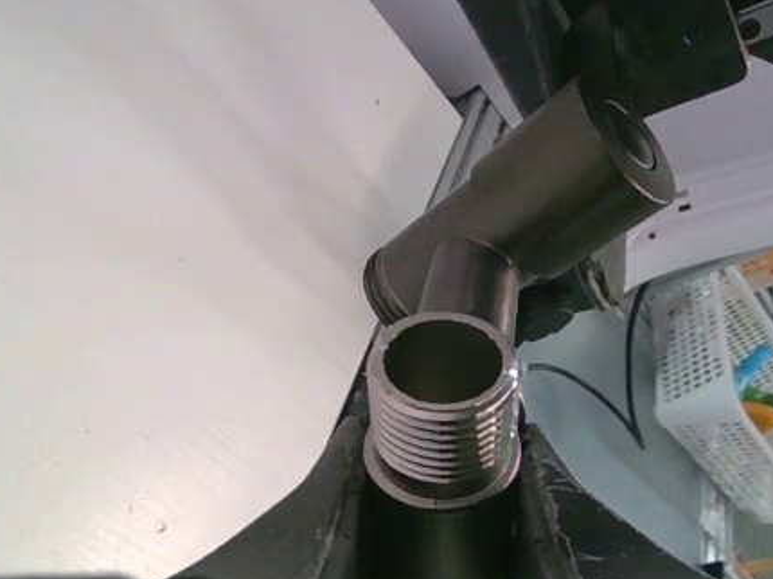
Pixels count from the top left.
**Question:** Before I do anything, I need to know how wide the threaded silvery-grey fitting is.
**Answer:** The true width of the threaded silvery-grey fitting is 20 millimeters.

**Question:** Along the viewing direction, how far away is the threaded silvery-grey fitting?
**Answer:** The range from the camera to the threaded silvery-grey fitting is 109 millimeters.

